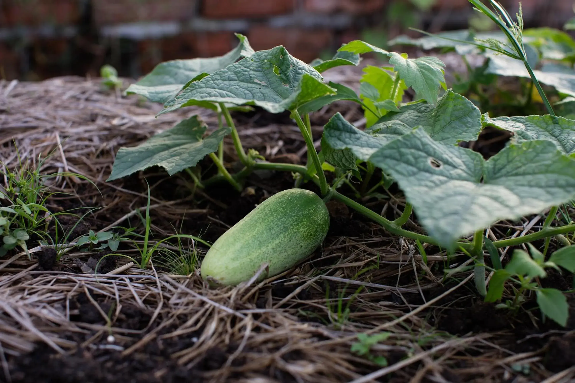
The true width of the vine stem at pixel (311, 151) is 0.3 inches.
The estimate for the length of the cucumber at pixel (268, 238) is 5.5 inches.
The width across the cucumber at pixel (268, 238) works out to 2.6 inches.
